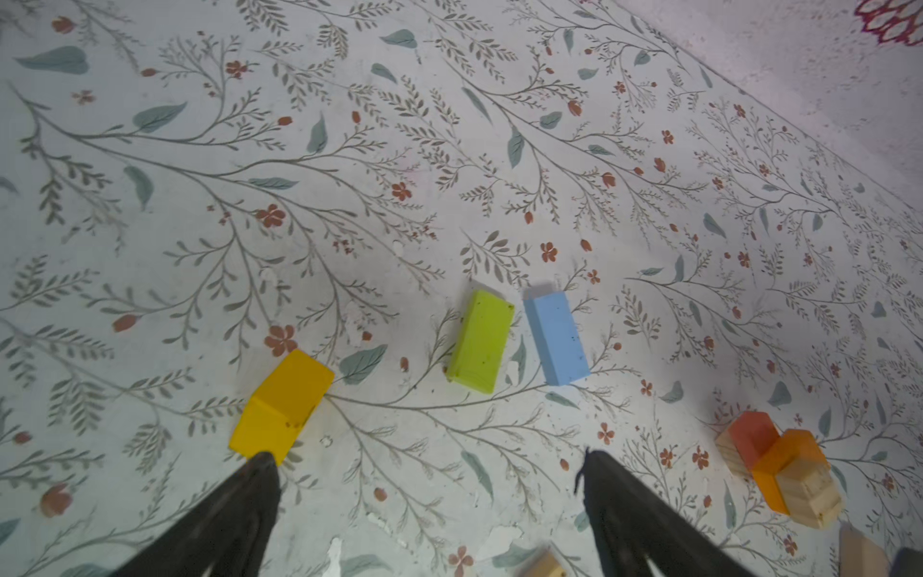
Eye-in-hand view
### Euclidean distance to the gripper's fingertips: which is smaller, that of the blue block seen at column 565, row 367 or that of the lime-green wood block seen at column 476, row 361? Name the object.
The lime-green wood block.

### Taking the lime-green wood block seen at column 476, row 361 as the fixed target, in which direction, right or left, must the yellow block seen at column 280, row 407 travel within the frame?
Right.

